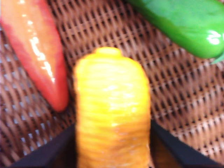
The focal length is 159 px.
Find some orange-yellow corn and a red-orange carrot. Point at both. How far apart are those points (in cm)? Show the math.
Orange-yellow corn: pixel (112, 112), depth ≈ 7.8 cm
Red-orange carrot: pixel (38, 52), depth ≈ 10.9 cm
Gap in the image plane ≈ 6.1 cm
Depth gap = 10.9 - 7.8 = 3.1 cm
Distance = sqrt(gap in the image plane^2 + depth gap^2) = sqrt(6.1^2 + 3.1^2) = 6.8 cm
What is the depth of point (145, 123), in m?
0.09
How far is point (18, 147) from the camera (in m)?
0.11
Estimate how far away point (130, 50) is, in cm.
13.1
